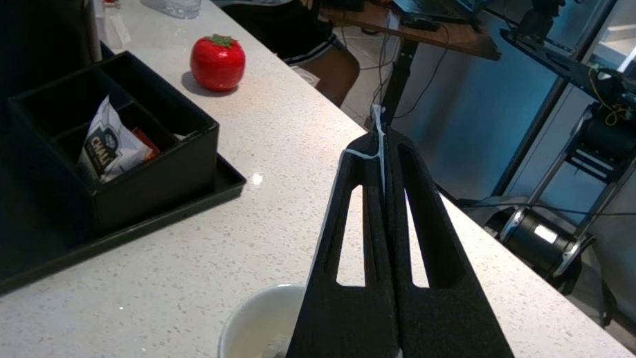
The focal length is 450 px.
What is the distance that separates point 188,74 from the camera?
65.9 centimetres

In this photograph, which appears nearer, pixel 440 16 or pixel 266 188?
pixel 266 188

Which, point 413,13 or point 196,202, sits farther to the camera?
point 413,13

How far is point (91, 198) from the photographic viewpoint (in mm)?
364

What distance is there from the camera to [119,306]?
0.364 meters

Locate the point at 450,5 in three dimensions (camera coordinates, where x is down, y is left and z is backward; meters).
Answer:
(-0.539, -0.412, -1.346)

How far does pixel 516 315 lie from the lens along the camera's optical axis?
0.433 metres

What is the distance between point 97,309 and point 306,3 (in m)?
1.233

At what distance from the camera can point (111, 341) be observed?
34.2cm

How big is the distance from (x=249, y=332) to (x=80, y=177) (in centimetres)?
19.9

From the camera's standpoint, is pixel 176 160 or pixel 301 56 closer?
pixel 176 160

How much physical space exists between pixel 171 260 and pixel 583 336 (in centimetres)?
39.8

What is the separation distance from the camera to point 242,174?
1.684 feet

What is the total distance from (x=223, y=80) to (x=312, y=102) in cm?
13.4

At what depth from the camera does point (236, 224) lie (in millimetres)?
454

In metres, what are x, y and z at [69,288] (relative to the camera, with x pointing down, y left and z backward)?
(0.086, 0.196, -0.368)

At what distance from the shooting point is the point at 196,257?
41.5 cm
